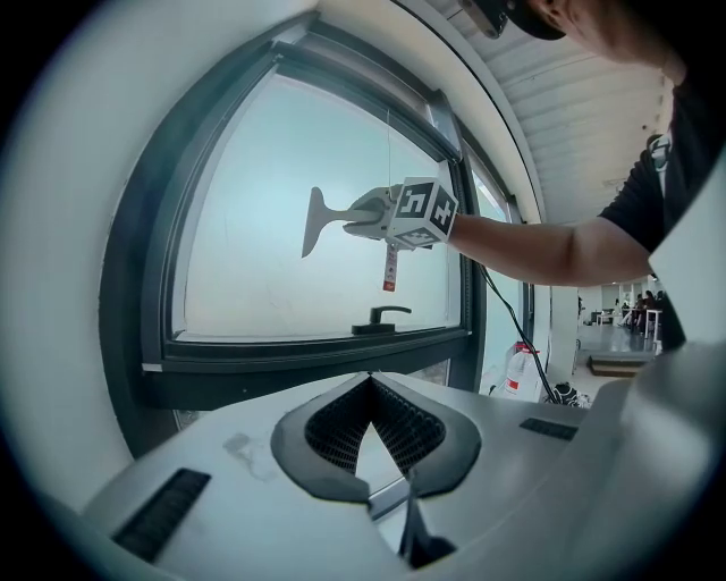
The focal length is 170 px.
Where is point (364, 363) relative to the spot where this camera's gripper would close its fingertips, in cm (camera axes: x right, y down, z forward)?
(-0.9, 9.7, 22.4)

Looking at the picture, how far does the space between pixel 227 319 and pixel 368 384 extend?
0.297 metres

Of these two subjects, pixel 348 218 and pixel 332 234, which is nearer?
pixel 348 218

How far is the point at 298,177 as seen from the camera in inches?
13.20

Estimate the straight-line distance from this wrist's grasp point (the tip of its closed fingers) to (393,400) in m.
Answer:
0.029

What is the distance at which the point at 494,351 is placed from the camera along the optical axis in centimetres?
100.7

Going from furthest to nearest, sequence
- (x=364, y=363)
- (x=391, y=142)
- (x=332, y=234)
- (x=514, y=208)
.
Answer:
(x=514, y=208), (x=391, y=142), (x=332, y=234), (x=364, y=363)

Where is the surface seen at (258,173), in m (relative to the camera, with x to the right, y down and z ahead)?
(-0.226, -0.247, 0.285)

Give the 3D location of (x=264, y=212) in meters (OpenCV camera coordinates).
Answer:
(-0.201, -0.155, 0.298)

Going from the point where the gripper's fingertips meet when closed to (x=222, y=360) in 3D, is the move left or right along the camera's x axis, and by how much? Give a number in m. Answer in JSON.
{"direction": "left", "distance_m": 0.218}

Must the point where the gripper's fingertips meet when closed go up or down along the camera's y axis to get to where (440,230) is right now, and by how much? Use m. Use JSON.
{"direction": "up", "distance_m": 0.132}

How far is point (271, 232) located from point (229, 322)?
0.190 meters

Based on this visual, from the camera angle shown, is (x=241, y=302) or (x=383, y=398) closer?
(x=383, y=398)

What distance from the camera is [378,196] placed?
0.929ft

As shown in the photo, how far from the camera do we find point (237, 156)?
0.841 feet

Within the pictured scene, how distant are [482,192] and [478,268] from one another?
2.846 feet

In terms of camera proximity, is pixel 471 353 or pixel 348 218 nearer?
pixel 348 218

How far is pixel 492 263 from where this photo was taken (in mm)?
252

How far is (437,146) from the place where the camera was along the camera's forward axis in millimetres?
544

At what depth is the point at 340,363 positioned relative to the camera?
0.991ft

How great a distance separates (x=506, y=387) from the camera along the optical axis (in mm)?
997

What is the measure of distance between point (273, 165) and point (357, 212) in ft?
0.750

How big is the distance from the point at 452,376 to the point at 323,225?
733mm

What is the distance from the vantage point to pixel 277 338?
0.906 ft

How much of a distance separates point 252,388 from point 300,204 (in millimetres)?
362

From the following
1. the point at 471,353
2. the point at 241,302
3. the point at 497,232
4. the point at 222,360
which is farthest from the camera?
the point at 471,353

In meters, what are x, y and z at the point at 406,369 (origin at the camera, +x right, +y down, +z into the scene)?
(0.105, 0.201, 0.405)
